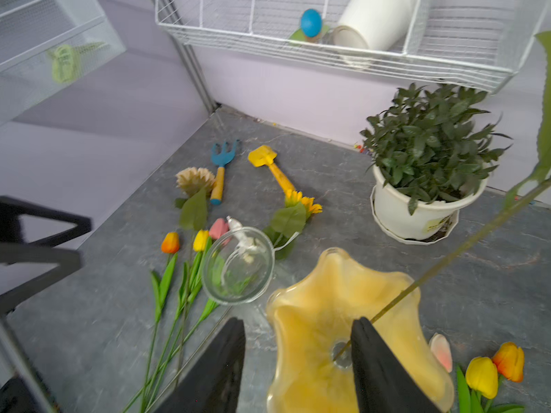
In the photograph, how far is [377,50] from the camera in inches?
10.90

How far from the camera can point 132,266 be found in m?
0.556

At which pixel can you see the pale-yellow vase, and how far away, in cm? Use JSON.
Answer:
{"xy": [320, 286], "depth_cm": 22.9}

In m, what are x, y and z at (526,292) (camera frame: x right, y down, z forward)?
(0.414, 0.133, 0.350)

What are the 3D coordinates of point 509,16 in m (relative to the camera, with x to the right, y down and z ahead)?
(0.308, -0.233, 0.272)

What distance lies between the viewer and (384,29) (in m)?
0.264

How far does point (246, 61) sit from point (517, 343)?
76.9cm

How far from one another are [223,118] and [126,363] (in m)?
0.638

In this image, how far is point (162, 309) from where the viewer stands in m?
0.484

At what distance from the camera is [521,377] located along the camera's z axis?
0.944 ft

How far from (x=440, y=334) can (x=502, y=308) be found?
0.361ft

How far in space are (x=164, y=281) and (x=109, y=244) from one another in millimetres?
213

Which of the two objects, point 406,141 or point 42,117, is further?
point 42,117

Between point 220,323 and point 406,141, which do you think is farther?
point 220,323

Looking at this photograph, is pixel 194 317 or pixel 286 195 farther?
pixel 286 195

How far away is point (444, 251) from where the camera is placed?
411mm

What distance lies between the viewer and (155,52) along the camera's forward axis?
0.666 metres

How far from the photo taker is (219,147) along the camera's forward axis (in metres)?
0.708
